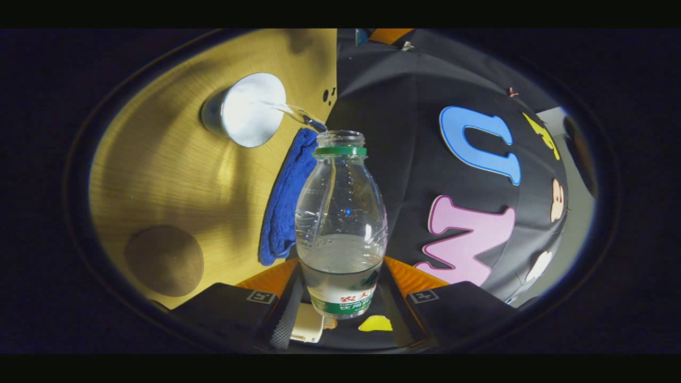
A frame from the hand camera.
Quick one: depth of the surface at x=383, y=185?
approx. 49.8 cm
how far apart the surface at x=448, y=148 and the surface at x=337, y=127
approx. 36.2 cm
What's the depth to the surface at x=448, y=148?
approx. 44.0 cm
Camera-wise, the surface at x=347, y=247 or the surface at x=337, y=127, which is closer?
the surface at x=347, y=247
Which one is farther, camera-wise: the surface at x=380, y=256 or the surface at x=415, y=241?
the surface at x=415, y=241
